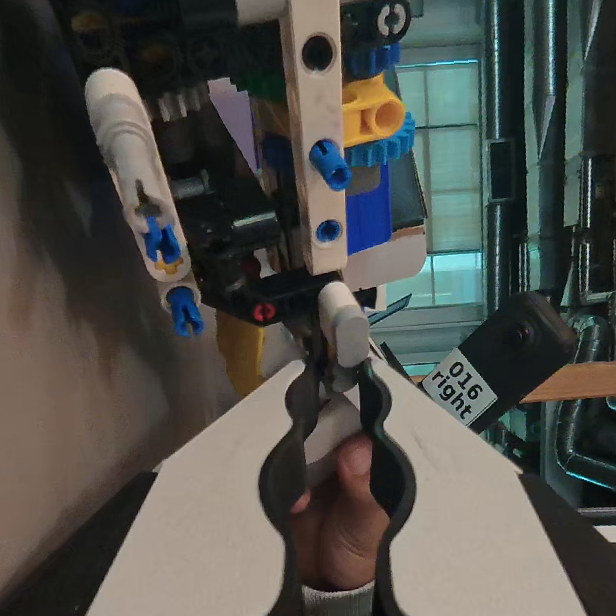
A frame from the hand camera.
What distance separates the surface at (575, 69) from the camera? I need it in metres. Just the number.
4.836
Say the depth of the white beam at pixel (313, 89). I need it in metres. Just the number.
0.105
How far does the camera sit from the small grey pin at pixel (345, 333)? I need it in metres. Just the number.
0.124
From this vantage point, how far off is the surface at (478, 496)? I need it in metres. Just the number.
0.085
